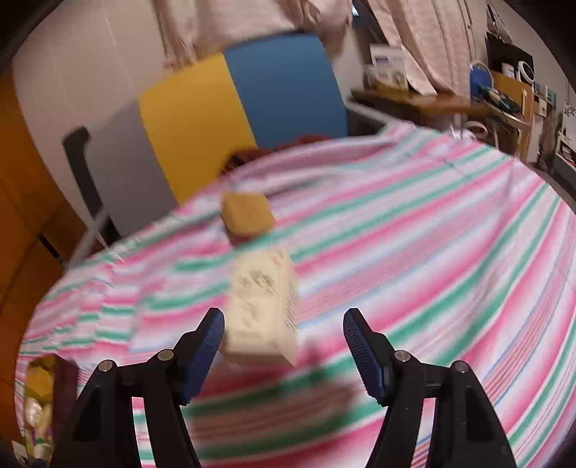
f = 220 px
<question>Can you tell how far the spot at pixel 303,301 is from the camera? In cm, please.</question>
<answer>approx. 21.2cm</answer>
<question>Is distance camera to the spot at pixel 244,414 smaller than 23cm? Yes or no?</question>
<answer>yes</answer>
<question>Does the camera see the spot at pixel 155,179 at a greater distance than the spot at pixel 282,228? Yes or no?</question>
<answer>yes</answer>
